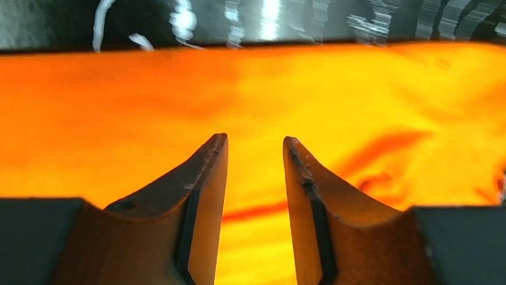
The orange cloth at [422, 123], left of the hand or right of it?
right
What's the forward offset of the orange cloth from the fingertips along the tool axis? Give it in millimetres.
77 mm
